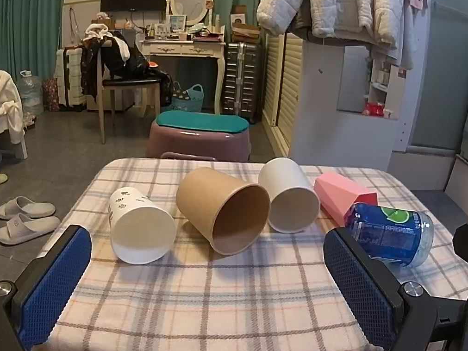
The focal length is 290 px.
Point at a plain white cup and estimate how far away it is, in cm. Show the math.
Location: (290, 200)
Edge pixels: (269, 199), (313, 188)
Size in the image = √((313 − 269)² + (199 − 188)²) = 45 px
True size ≈ 5.6 cm
Depth = focal length × true size / size in the image = 290 × 5.6 / 45 = 36.1 cm
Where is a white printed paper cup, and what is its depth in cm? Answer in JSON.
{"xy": [138, 224], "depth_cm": 28.4}
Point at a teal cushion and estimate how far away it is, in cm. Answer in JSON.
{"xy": [202, 122], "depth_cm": 95.2}
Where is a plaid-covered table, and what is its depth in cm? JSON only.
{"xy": [207, 299], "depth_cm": 25.3}
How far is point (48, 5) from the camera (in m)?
2.672
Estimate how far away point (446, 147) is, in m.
1.354
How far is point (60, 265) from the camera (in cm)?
8.2
